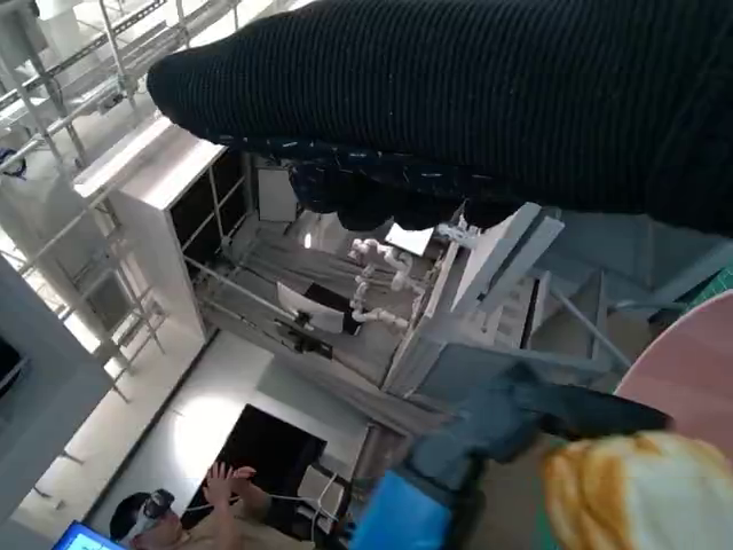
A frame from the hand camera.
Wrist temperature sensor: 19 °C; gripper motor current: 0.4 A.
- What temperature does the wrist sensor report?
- 19 °C
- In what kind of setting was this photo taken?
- The photo was taken indoors, in what appears to be a workshop or laboratory with metal frames and equipment.
- How far off is point column 283, row 31 from whoever took this picture?
- ~8.4cm.
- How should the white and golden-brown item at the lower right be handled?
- It should be held gently with light, even pressure, as it looks soft and could be crushed.
- Say the depth of point column 678, row 25.
- ~6.2cm.
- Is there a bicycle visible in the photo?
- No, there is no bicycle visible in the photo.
